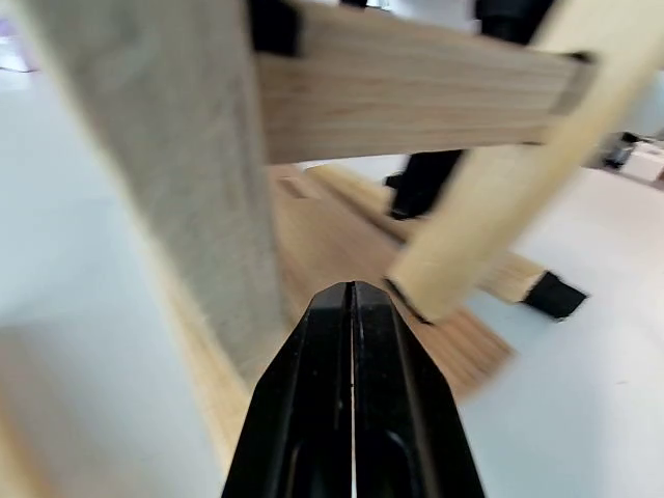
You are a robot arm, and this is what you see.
I want to know how far the point at (350, 206) is from the camera. (Unit: m) Format: JSON -> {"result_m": 0.263}
Say the depth of the point at (29, 76). (Unit: m) Format: JSON -> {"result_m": 0.432}
distance camera the point at (66, 57)
(Unit: m) Format: JSON -> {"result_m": 0.046}
From where this photo was taken, how far away is the point at (466, 383)? (Unit: m) Format: JSON -> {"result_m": 0.167}
What's the camera's distance to the point at (8, 347)? (Unit: m) Format: JSON -> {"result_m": 0.141}
what depth is the point at (562, 291) at
(Unit: m) Format: JSON -> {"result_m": 0.217}
For this image, determine the depth of the point at (150, 75). (Unit: m) Format: JSON -> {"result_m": 0.054}
Estimate, in the real 3D scene, the distance from the point at (562, 291) to the point at (29, 76). (Unit: m) Format: JSON -> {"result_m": 0.692}
